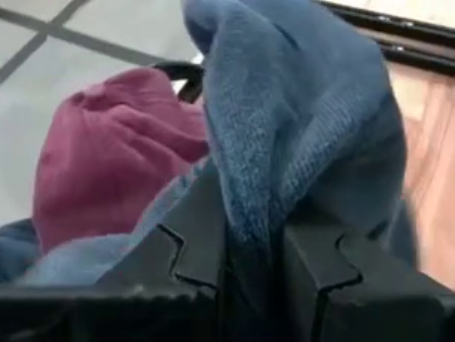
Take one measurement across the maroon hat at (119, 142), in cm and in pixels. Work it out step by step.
Actual span: about 14.2 cm
Endpoints: (36, 228), (171, 89)
Span in pixels = sqrt((171 - 36)^2 + (228 - 89)^2) = 194 px
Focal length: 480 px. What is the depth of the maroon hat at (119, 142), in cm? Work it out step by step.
Distance = focal length * actual span / span in pixels = 480 * 14.2 / 194 = 35.1 cm
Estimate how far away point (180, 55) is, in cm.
197.5
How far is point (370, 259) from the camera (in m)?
0.065
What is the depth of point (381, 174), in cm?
10.6
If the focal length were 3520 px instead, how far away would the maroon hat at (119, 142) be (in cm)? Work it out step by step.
Distance = focal length * actual span / span in pixels = 3520 * 14.2 / 194 = 257.6 cm
